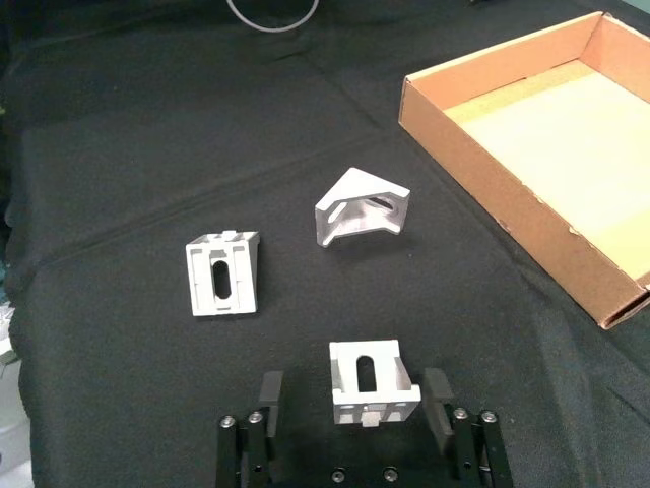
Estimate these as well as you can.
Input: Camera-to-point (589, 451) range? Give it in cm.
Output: ~18.7 cm
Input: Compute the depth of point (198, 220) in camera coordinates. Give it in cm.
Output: ~26.3 cm
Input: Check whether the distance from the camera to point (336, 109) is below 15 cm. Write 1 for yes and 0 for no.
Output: 0
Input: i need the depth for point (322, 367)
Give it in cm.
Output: ~20.9 cm
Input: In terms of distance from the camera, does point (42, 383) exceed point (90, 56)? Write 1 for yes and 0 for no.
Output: 0
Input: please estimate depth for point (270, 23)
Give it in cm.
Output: ~40.1 cm
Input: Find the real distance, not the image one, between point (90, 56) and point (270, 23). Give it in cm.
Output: ~17.3 cm
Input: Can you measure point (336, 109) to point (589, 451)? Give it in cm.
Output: ~27.7 cm
